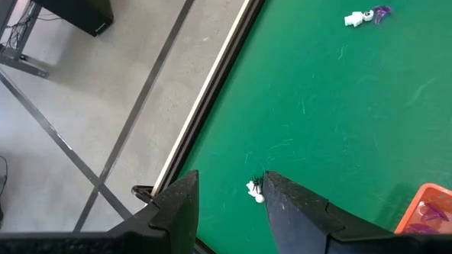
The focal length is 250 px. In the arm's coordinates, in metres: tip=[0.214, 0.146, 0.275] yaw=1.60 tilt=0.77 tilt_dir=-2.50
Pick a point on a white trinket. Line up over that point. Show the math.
White trinket: at (254, 191)
Where the gripper would land: (315, 196)
Offset right in the picture ≈ -0.085 m
Offset up in the picture ≈ 0.009 m
Picture right, in the arm's axes = (cos(yaw), sin(yaw)) = (cos(1.60), sin(1.60)) = (-0.029, 1.000)
Picture up, in the arm's axes = (-sin(yaw), cos(yaw)) = (-1.000, -0.029)
Move = offset right × picture right + offset up × picture up = -0.085 × (-0.029, 1.000) + 0.009 × (-1.000, -0.029) = (-0.007, -0.085) m
Goal = tip + move = (0.214, 0.146) + (-0.007, -0.085) = (0.207, 0.061) m
Distance to move = √((-0.007)² + (-0.085)²) = 0.085 m
Lined up before the move (within 0.02 m)? 0.085 ≥ 0.02, so no
